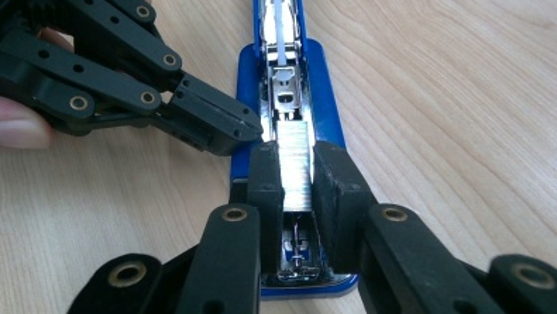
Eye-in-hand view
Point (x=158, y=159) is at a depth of 16.0 centimeters.
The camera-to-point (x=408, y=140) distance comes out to 15.9 centimeters.
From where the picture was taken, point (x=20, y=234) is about 14.8 centimeters away.
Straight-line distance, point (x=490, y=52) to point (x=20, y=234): 27.1 centimeters.
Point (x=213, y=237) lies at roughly 6.3 centimeters from the camera.
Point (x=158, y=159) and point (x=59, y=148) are 5.9 centimeters apart.
